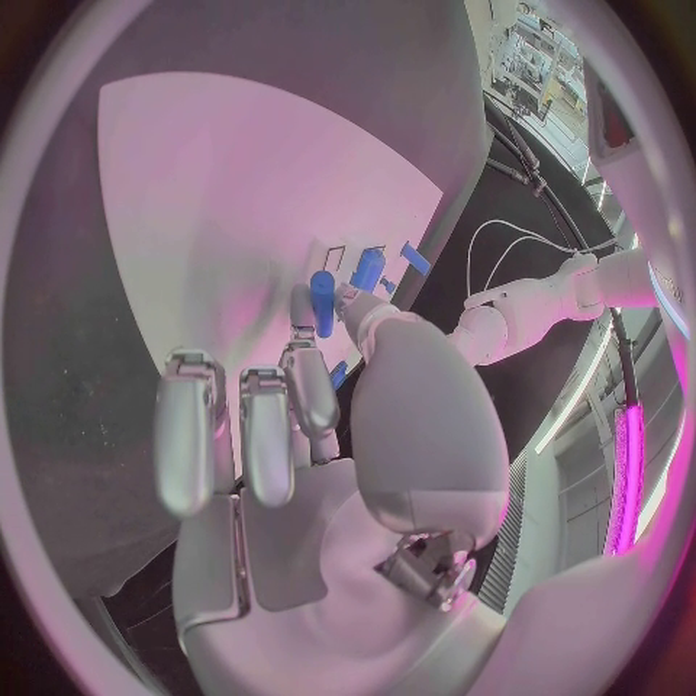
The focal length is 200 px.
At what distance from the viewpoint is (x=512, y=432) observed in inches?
32.38

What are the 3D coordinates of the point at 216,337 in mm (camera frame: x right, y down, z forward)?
(-75, -5, 105)

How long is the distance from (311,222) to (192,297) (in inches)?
3.02

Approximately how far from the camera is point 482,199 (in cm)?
49.7

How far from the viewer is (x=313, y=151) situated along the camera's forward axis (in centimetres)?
8.2

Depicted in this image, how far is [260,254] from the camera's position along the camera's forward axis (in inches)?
3.84

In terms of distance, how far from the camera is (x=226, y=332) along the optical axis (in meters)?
0.110

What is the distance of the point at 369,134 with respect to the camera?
9.7 cm

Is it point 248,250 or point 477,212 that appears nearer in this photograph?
point 248,250

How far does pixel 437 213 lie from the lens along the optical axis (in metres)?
0.302

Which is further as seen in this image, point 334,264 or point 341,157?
point 334,264

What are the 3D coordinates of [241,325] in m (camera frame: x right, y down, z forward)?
(-0.064, -0.011, 0.117)

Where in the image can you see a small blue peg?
(322, 305)

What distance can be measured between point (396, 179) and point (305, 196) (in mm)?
102

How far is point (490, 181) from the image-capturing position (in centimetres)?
46.1

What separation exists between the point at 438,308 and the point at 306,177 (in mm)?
740

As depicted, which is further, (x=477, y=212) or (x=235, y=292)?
(x=477, y=212)

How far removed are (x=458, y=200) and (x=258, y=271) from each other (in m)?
0.512
